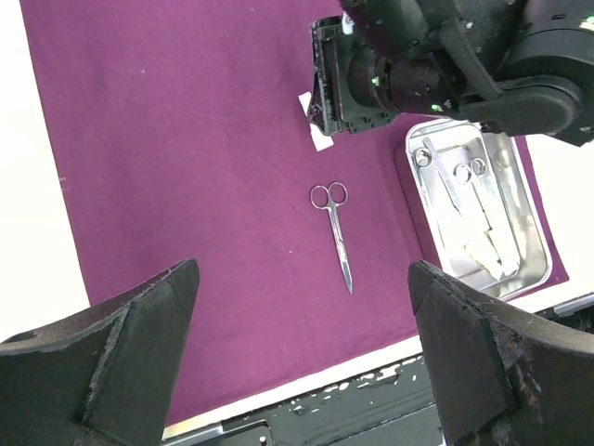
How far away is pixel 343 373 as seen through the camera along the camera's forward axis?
0.438 metres

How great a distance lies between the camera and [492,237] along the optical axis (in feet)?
1.633

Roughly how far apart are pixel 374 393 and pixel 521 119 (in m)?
0.365

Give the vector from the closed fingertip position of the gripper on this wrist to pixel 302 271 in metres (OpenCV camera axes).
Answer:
(0.000, 0.039, 0.287)

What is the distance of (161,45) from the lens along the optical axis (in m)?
0.420

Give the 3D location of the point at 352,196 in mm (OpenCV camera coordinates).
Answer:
(64, -34, 460)

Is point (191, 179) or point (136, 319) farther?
point (191, 179)

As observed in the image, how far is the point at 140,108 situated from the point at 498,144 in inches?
18.25

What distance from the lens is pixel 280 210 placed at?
43.6 centimetres

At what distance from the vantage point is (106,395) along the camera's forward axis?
0.081 m

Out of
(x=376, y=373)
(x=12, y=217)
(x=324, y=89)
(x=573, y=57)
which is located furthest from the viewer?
(x=376, y=373)

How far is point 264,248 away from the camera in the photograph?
42.8 cm

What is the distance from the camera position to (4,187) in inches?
14.54

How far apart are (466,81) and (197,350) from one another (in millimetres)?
362

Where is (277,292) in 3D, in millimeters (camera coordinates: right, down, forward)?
(-28, 81, 428)

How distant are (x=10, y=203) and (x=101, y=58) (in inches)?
7.28

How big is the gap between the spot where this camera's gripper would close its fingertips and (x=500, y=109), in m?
0.147

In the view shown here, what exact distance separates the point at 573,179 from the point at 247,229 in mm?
503

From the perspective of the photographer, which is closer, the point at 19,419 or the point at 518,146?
the point at 19,419

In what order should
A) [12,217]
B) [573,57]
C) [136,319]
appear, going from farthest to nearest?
[12,217] > [573,57] > [136,319]

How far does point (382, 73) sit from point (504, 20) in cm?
8.5

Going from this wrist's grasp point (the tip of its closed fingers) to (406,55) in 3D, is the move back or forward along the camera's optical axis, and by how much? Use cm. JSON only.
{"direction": "forward", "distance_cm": 7.5}

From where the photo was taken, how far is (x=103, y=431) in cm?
8.1

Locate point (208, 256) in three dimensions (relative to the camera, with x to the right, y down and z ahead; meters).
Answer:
(-0.106, 0.038, 0.412)

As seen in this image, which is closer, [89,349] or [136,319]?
[89,349]

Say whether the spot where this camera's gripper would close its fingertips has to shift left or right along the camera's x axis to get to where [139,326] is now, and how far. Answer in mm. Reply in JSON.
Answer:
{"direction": "left", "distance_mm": 45}

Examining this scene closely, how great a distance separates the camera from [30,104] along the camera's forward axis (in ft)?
1.253
